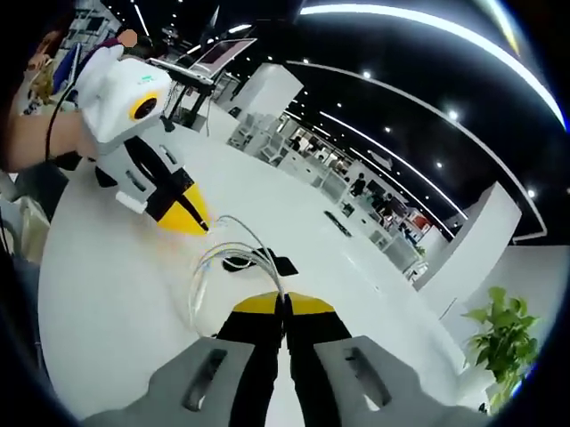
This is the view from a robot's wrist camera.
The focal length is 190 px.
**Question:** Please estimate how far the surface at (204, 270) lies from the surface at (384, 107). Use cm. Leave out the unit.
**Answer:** 410

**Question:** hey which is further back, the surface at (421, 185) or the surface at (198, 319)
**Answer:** surface at (421, 185)

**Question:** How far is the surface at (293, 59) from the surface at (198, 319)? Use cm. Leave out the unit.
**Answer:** 485

